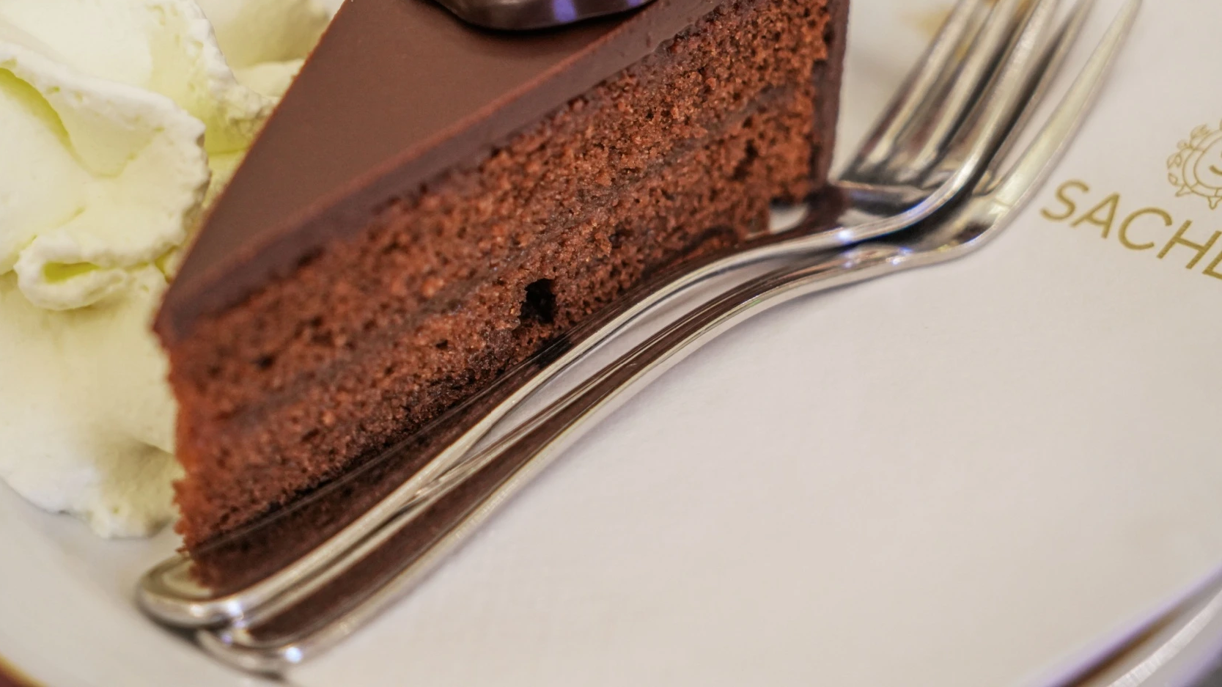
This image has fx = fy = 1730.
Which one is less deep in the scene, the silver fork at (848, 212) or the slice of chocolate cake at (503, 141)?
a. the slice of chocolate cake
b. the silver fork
a. the slice of chocolate cake
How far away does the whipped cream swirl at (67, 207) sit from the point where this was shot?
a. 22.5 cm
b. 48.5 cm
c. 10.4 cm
a. 22.5 cm
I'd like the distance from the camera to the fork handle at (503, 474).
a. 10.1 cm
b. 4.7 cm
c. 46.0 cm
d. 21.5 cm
d. 21.5 cm
